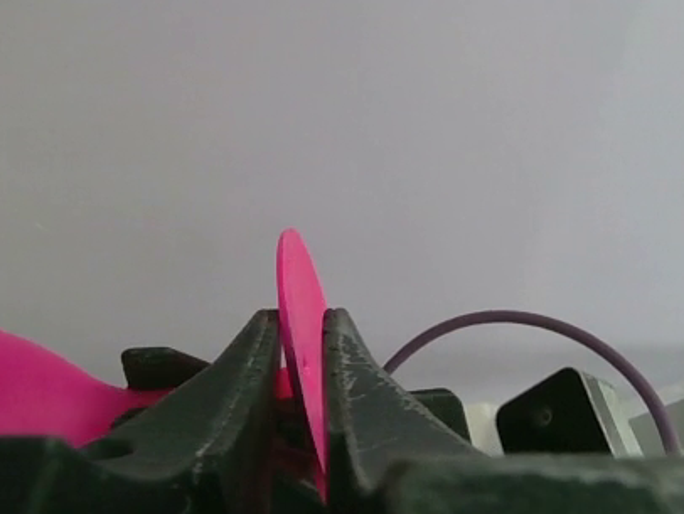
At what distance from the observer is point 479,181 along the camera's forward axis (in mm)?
673

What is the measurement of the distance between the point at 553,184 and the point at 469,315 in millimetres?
168

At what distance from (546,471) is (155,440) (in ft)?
0.18

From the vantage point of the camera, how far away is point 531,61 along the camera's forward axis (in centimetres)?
63.5

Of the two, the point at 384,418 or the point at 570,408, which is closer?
the point at 384,418

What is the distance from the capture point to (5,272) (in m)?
0.64

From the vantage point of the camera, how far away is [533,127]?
0.66m

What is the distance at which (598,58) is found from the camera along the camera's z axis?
64.3cm

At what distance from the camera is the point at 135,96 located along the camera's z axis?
1.951 feet

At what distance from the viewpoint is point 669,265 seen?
743 millimetres

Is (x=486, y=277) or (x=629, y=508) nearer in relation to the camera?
(x=629, y=508)

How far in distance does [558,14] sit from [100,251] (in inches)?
19.82

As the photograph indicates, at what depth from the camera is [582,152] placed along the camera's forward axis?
678mm

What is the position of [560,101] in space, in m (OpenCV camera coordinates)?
(0.221, -0.157, 0.655)

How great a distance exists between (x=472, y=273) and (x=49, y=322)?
440 mm

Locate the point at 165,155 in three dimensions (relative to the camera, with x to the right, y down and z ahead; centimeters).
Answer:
(-16.7, -9.6, 61.8)

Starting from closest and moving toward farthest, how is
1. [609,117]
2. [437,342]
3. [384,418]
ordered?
[384,418]
[609,117]
[437,342]

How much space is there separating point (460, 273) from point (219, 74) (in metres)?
0.32

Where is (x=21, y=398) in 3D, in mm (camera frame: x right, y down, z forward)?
(-81, 36, 167)

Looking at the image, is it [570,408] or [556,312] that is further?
[556,312]

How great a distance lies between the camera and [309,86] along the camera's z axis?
614mm

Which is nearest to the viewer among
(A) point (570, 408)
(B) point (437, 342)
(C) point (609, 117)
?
(A) point (570, 408)
